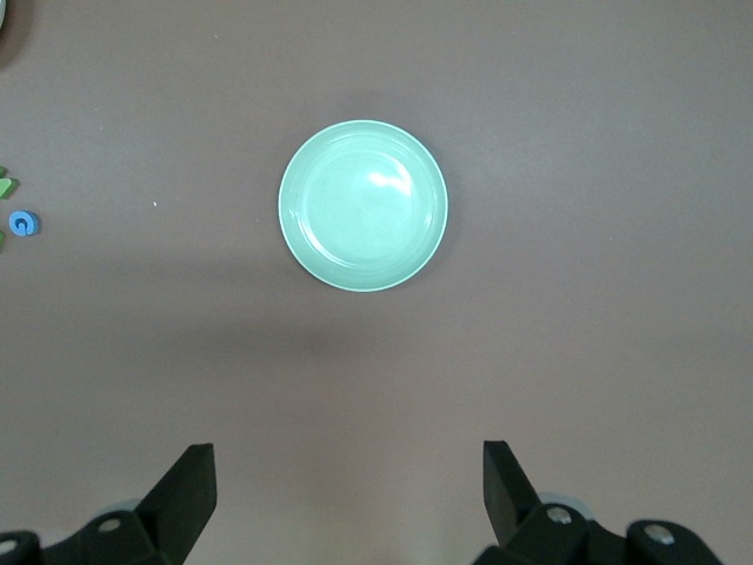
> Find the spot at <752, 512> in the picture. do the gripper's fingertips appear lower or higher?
In the picture, the gripper's fingertips appear higher than the spot at <752, 512>.
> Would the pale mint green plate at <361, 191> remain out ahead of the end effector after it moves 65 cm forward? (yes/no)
No
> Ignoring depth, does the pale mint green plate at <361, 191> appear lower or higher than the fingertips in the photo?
In the photo, the pale mint green plate at <361, 191> appears higher than the fingertips.
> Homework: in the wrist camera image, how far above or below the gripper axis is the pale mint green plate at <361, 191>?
Around 12.6 cm up, I think.
